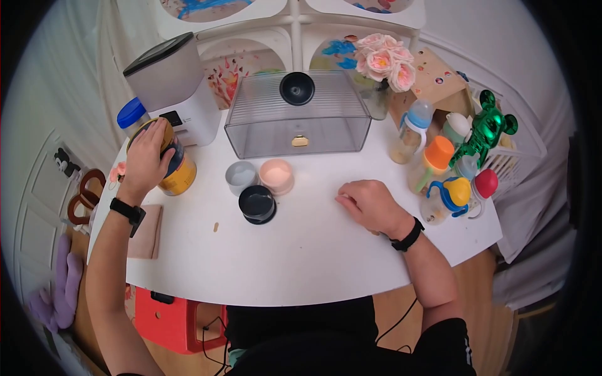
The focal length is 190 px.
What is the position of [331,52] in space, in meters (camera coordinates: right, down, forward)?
(0.168, -0.498, 0.614)

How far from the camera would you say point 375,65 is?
14.49 inches

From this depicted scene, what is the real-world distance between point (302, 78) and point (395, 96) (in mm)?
363

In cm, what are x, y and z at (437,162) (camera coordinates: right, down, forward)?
(31.6, -3.8, 31.7)

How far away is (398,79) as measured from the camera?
0.358 m

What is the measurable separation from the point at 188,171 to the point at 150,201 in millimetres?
164

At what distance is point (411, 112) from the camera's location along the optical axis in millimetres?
344

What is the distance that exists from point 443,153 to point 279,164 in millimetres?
365

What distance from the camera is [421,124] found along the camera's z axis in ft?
1.099

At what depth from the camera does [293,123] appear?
1.788ft

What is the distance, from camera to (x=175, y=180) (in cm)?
41.8

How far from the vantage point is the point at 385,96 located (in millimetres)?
483

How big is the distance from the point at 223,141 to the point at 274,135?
15.6cm

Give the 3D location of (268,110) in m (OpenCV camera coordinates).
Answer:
(-0.060, -0.211, 0.555)

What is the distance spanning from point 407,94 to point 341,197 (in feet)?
1.329

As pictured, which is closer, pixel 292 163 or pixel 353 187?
pixel 353 187

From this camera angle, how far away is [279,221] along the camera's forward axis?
0.403 m

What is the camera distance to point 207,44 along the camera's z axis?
50.7 cm

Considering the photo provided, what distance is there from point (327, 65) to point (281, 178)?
0.524 meters
